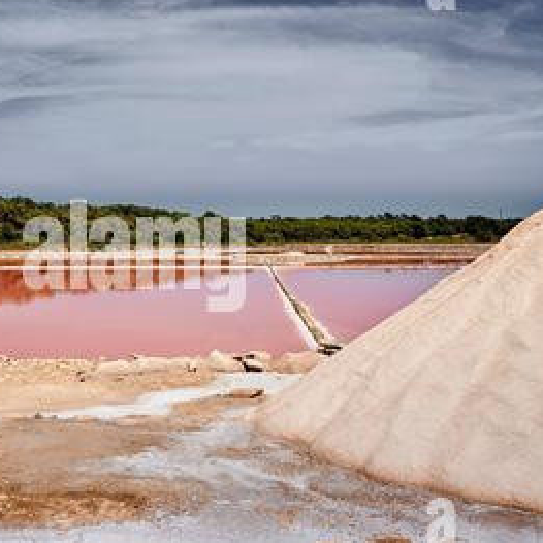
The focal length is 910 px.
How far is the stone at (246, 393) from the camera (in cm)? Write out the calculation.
Opposite edges: (224, 394), (265, 393)
Physical span ≈ 39.9 cm
Span in pixels = √((265 − 224)² + (394 − 393)²) = 41 px
Depth = focal length × physical span / span in pixels = 910 × 39.9 / 41 = 885.6 cm
